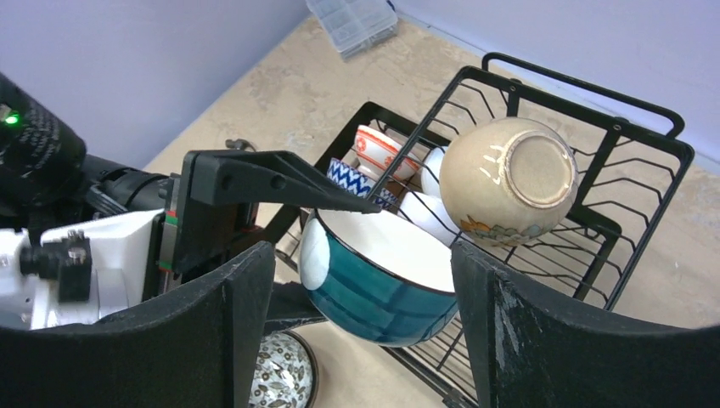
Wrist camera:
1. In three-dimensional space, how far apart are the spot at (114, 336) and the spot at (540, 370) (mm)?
~77 mm
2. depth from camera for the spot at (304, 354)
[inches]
~18.8 in
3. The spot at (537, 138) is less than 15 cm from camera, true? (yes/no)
no
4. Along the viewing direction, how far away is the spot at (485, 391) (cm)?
~11.0 cm
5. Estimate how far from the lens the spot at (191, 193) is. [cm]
~17.1 cm
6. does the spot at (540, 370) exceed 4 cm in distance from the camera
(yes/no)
yes
